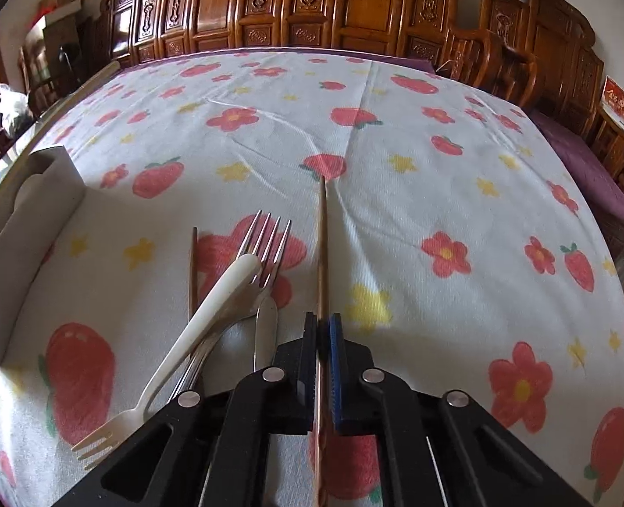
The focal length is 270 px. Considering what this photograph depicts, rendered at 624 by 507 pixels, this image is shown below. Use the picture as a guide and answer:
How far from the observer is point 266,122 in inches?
9.58

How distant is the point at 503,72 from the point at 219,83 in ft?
2.472

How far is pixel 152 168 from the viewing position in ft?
0.672

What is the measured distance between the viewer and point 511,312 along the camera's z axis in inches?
5.15

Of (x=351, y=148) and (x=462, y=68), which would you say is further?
(x=462, y=68)

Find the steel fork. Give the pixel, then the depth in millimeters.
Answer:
(267,241), 158 millimeters

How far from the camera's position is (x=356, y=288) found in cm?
14.2

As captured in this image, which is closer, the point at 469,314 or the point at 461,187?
the point at 469,314

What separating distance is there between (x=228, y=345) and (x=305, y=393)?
63mm

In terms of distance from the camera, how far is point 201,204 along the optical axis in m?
0.176

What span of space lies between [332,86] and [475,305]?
314 millimetres

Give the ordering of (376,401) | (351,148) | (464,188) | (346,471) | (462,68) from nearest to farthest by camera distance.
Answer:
(376,401), (346,471), (464,188), (351,148), (462,68)

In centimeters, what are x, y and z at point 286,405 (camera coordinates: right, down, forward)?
(-0.8, 4.3, 6.8)

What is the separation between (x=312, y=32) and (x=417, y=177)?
3.489 feet

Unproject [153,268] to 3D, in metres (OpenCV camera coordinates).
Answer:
(-0.098, 0.009, 0.146)

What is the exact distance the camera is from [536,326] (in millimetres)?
124

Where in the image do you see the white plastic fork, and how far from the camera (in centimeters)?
(201,324), 11.6 centimeters

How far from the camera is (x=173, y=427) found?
0.053 m

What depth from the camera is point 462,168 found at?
211 mm

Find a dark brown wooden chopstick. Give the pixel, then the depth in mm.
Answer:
(322, 245), 156 mm
